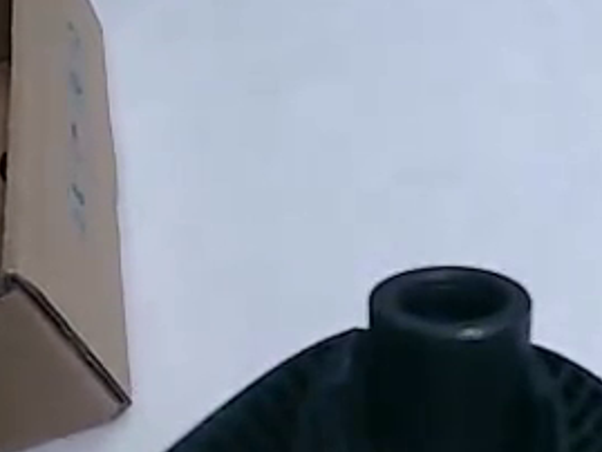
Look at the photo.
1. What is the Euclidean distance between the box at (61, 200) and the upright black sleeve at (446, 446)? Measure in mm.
132
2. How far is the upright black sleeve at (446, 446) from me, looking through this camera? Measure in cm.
12.3
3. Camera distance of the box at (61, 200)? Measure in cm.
23.0
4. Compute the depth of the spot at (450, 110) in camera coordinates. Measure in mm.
261
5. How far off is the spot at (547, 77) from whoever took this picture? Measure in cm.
25.9
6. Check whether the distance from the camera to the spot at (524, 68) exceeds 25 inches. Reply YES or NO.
NO
